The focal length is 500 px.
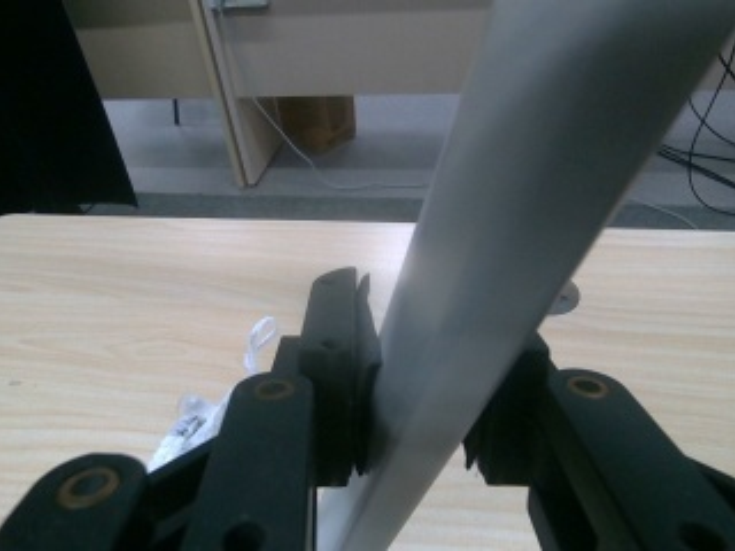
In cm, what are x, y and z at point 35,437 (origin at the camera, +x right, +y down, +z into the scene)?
(-20.7, 10.1, 30.5)

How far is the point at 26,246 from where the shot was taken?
1.543 ft

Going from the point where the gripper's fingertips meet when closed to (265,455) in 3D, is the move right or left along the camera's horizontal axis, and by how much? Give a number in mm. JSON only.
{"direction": "left", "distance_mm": 18}

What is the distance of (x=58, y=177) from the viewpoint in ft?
4.327

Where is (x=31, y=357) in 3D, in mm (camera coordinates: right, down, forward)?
(-247, 60, 359)

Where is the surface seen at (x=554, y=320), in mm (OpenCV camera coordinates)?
(131, 31, 353)

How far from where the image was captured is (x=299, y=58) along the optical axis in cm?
147.3

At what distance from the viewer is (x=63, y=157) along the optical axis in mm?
1294

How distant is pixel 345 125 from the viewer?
2.008 meters

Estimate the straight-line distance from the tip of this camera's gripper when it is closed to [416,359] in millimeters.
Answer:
46

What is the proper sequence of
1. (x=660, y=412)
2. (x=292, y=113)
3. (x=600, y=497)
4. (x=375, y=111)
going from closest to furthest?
(x=600, y=497) < (x=660, y=412) < (x=292, y=113) < (x=375, y=111)

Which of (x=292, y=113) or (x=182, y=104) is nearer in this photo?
(x=292, y=113)

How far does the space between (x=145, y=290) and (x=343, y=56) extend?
4.035ft

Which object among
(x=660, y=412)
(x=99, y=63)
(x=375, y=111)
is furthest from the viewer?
(x=375, y=111)

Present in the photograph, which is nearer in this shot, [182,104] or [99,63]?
[99,63]

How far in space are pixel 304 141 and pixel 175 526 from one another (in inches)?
77.76

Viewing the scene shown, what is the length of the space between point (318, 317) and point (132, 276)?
38.6 cm

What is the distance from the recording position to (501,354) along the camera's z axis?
6.1cm

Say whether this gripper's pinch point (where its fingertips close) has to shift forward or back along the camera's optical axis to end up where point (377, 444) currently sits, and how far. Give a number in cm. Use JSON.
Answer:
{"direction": "back", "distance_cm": 3.3}

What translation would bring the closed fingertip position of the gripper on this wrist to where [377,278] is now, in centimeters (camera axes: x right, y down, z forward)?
(0.2, -0.4, 28.7)

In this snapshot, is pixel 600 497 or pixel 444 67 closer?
pixel 600 497

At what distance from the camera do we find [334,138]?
1.977 meters

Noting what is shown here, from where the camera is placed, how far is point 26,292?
417 mm

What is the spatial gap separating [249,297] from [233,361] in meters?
0.065

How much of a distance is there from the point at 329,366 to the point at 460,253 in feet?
0.105

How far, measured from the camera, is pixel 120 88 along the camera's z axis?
163.8cm

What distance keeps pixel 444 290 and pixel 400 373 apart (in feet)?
0.058
